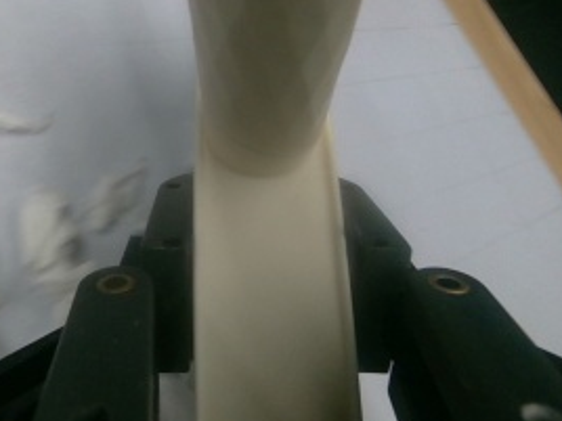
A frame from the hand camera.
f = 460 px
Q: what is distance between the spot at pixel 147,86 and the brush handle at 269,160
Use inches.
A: approximately 3.3 in
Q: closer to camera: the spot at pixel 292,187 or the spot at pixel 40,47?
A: the spot at pixel 292,187
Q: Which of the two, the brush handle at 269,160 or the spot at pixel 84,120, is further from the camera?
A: the spot at pixel 84,120
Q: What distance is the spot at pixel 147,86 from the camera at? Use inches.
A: approximately 6.1 in
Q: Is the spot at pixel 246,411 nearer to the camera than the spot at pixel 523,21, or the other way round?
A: the spot at pixel 246,411
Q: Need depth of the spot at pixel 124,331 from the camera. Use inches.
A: approximately 2.4 in
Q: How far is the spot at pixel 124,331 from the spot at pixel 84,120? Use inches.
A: approximately 3.8 in
